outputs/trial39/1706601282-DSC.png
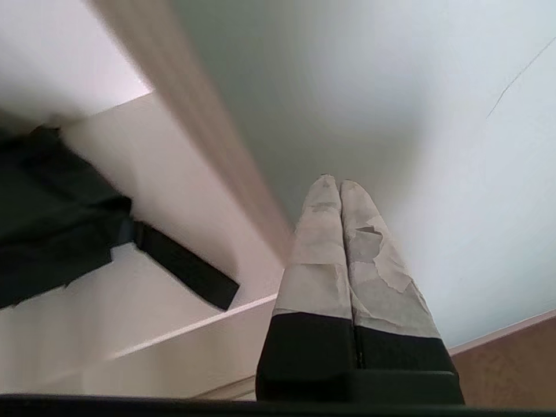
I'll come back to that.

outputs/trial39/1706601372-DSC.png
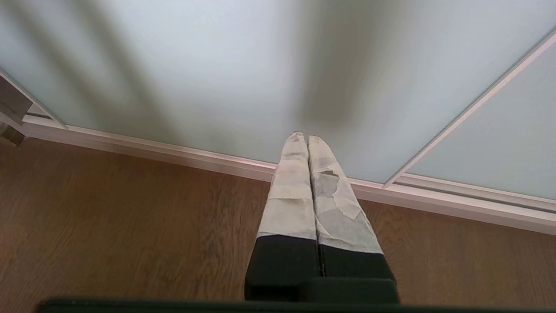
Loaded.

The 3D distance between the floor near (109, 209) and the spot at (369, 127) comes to 694 millimeters.
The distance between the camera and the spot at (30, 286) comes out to 614 millimeters.
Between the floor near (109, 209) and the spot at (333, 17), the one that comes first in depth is the spot at (333, 17).
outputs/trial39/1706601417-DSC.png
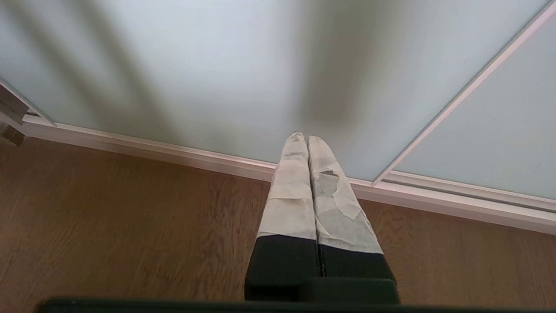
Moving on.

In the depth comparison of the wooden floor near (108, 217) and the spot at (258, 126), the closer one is the spot at (258, 126).
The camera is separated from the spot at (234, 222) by 736 millimeters.
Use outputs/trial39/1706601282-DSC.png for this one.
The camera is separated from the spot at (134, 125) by 788 millimeters.
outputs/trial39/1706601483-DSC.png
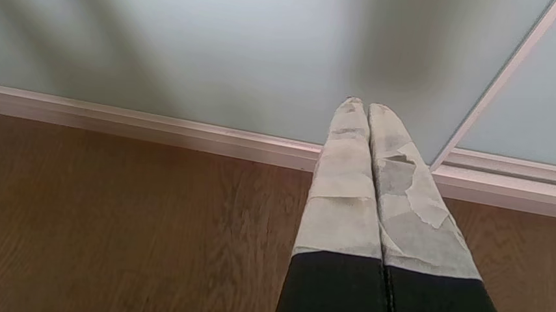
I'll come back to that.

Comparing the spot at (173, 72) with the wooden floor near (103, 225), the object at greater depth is the wooden floor near (103, 225).
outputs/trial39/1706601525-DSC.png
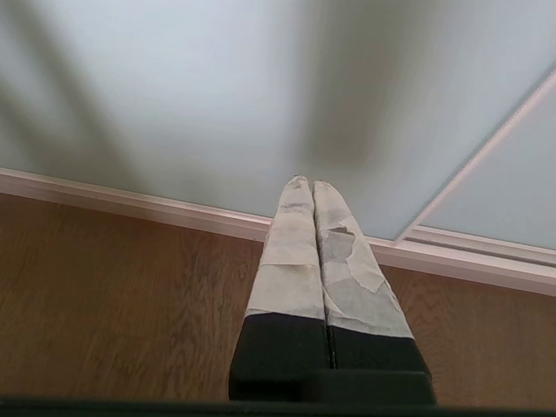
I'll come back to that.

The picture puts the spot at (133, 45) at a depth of 404 millimeters.
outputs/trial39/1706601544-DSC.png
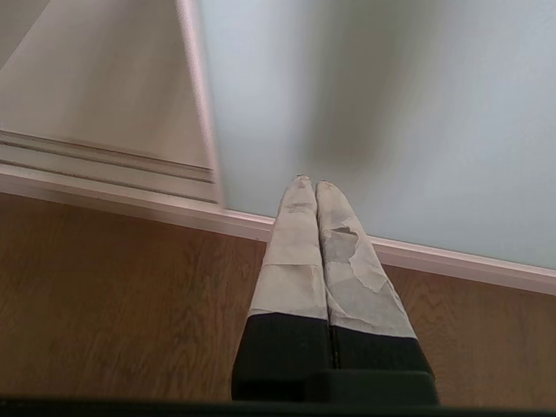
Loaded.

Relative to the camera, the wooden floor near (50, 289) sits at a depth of 720 millimeters.
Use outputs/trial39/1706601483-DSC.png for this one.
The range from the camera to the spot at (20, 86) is 794 millimeters.
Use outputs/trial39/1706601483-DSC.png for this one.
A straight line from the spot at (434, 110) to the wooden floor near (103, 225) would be 595 millimeters long.
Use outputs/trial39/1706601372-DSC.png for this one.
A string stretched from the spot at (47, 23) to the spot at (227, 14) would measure 302 millimeters.
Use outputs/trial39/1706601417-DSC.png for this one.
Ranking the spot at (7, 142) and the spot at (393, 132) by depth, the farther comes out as the spot at (7, 142).
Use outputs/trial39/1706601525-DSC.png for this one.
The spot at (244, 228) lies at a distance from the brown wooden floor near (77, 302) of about 355 millimeters.
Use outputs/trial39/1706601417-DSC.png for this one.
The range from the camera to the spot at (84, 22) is 412 millimeters.
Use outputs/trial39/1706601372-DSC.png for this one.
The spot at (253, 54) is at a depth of 413 millimeters.
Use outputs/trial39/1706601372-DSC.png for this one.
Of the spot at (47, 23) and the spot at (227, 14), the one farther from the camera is the spot at (47, 23).
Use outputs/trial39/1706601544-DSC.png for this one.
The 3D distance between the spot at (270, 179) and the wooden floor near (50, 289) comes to 496 millimeters.
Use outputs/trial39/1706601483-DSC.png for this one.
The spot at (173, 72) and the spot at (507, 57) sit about 450 millimeters from each other.
